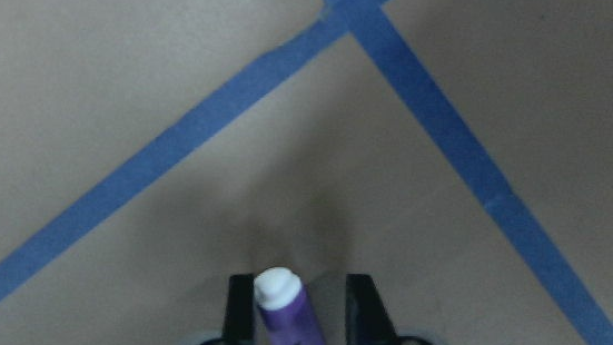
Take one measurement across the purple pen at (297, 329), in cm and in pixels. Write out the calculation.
True size ≈ 1.5 cm
Edge pixels: (271, 339), (317, 322)
Size in pixels = √((317 − 271)² + (339 − 322)²) = 49 px
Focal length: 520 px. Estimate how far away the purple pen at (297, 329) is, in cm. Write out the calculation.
Distance from the camera = focal length × true size ÷ size in pixels = 520 × 1.5 ÷ 49 = 15.9 cm
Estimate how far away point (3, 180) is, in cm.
15.6
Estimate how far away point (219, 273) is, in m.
0.162
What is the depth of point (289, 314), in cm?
15.1
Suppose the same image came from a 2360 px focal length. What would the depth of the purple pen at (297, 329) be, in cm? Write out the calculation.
Distance from the camera = focal length × true size ÷ size in pixels = 2360 × 1.5 ÷ 49 = 72.2 cm
